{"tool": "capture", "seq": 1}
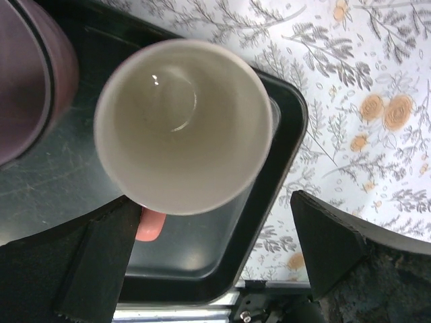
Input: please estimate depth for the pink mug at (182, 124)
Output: 7.8 inches
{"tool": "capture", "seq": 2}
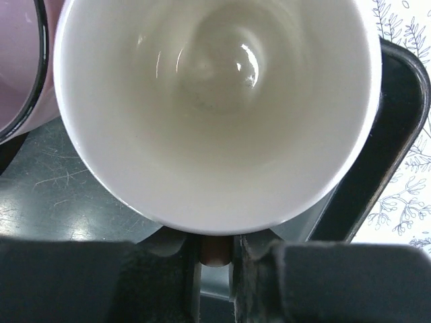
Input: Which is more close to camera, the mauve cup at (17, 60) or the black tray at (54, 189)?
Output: the mauve cup
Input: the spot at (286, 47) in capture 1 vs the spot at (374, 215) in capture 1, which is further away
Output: the spot at (374, 215) in capture 1
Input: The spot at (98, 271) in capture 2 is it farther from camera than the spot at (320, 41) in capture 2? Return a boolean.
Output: false
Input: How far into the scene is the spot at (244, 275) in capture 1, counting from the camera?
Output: 12.5 inches
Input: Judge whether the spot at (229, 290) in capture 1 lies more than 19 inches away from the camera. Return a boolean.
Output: false
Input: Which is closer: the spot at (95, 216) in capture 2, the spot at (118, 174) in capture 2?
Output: the spot at (118, 174) in capture 2
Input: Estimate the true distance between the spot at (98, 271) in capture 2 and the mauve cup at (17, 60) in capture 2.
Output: 6.4 inches
